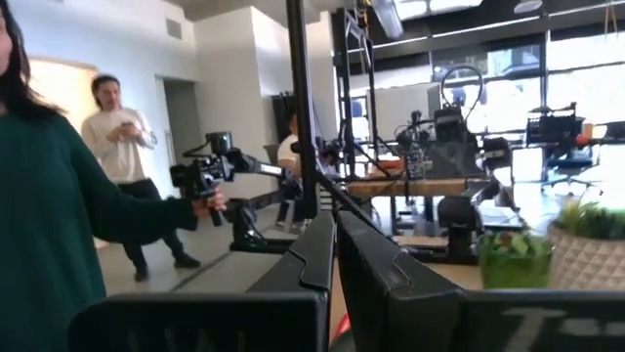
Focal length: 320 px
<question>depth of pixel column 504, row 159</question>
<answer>about 58.0 centimetres</answer>
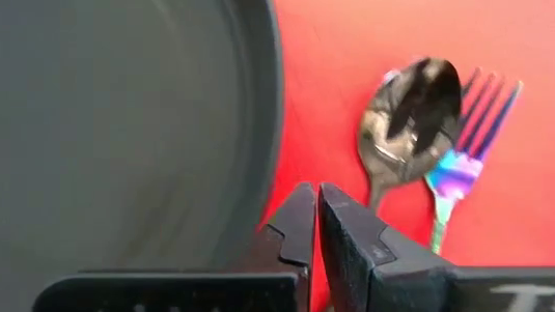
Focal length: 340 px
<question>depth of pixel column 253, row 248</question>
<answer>about 6.6 centimetres</answer>
